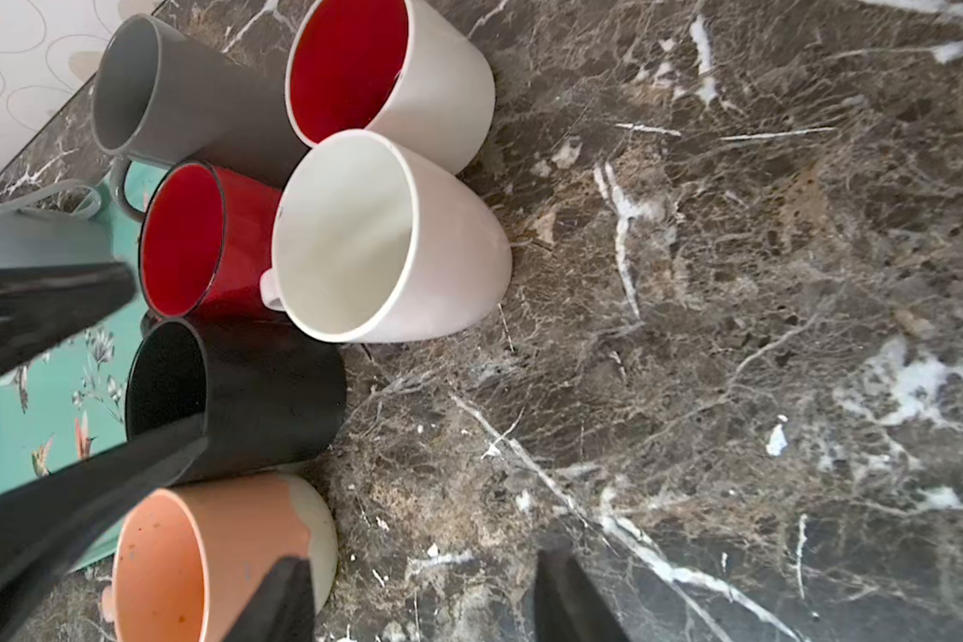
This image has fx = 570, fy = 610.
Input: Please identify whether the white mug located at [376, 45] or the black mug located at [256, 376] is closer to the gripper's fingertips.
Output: black mug
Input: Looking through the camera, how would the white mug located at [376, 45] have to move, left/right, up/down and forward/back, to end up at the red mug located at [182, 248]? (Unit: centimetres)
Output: 13.0 to the left; 10.5 down; 5.3 forward
